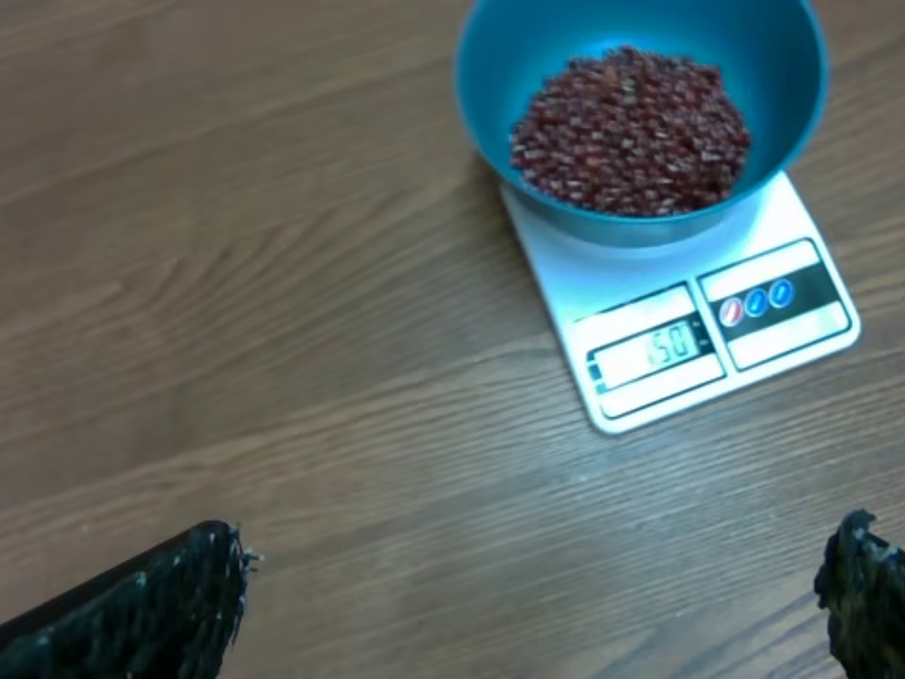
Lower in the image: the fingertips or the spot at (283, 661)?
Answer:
The spot at (283, 661).
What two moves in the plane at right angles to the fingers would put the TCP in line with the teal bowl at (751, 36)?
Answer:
0.109 m to the right / 0.075 m up.
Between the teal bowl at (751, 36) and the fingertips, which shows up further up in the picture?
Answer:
The teal bowl at (751, 36).
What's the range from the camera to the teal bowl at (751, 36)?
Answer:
Approximately 0.315 m.
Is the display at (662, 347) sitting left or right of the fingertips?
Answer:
Right.
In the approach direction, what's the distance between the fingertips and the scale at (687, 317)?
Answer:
Approximately 0.227 m.
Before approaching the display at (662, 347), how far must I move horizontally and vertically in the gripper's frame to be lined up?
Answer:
0.064 m to the right / 0.073 m down.
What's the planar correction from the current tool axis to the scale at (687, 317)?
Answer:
0.078 m to the right / 0.060 m down.
